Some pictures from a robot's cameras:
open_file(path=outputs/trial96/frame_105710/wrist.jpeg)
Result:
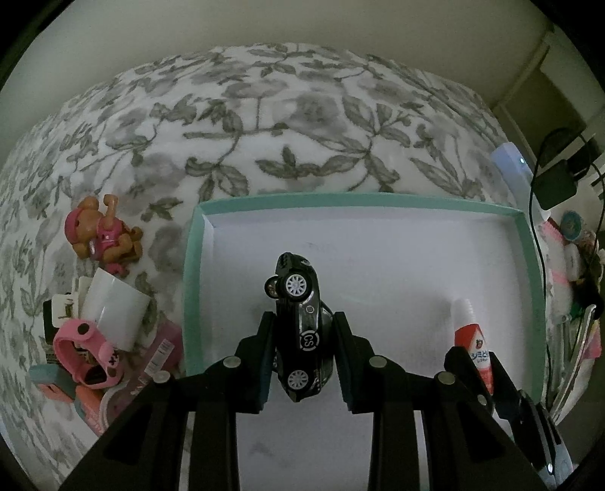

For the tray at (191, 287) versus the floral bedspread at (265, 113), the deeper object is the floral bedspread.
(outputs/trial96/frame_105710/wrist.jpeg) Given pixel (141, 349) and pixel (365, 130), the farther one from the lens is pixel (365, 130).
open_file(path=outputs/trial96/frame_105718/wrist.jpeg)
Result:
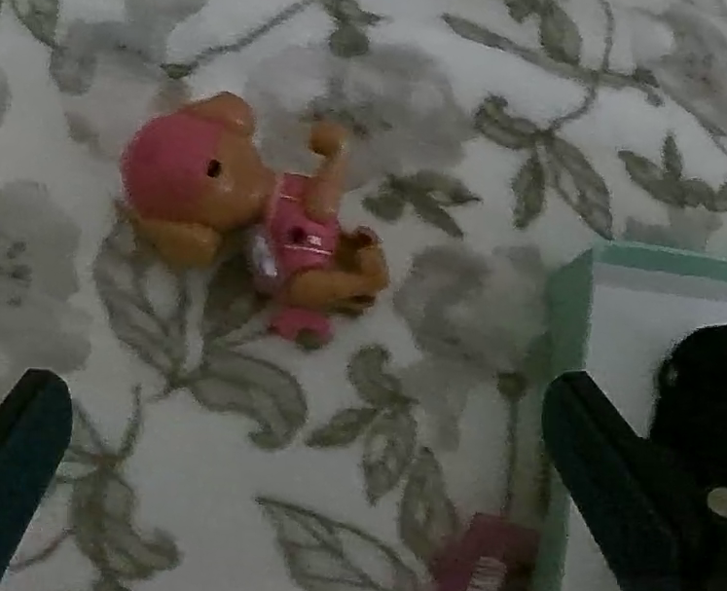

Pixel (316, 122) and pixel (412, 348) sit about 80 millimeters from each other.
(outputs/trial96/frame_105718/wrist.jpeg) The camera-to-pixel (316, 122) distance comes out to 193 millimeters.
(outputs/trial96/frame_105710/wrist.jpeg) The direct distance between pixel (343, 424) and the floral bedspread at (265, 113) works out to 258 millimeters.
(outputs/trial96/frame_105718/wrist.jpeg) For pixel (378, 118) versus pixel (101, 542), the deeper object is pixel (378, 118).
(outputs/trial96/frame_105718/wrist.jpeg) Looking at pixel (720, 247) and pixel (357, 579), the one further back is pixel (720, 247).
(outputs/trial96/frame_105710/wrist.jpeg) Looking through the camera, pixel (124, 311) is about 105 millimeters away.
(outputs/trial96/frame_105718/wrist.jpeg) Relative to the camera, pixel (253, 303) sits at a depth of 174 millimeters.
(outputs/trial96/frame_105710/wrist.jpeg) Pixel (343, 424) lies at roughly 123 millimeters from the camera.
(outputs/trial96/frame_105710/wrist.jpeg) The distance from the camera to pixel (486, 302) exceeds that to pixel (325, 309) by 39 millimeters.
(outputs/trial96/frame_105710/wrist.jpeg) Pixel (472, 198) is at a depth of 184 millimeters.
